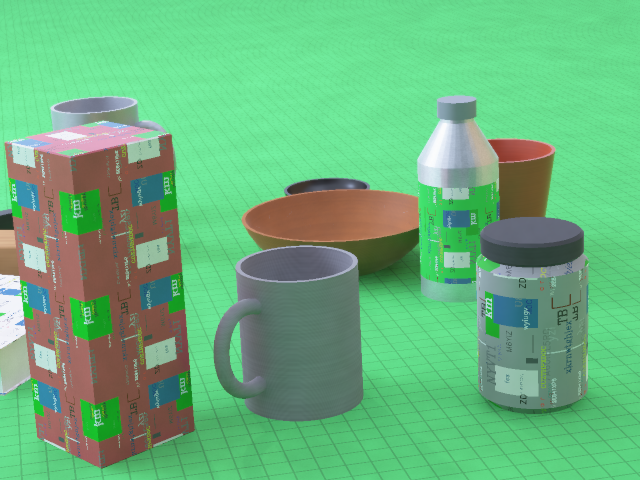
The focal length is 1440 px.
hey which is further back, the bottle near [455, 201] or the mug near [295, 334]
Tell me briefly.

It would be the bottle.

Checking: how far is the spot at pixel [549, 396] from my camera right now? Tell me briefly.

Roughly 888mm from the viewpoint.

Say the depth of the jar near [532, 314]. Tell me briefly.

It's about 873mm away.

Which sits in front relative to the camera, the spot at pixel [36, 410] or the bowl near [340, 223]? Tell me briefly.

The spot at pixel [36, 410], it seems.

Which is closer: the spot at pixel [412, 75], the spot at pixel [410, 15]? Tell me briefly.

the spot at pixel [412, 75]

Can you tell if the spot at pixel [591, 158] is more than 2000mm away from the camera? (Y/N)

N

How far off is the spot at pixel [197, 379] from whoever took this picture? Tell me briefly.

980mm.

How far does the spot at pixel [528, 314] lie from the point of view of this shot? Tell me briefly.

Its depth is about 873mm.

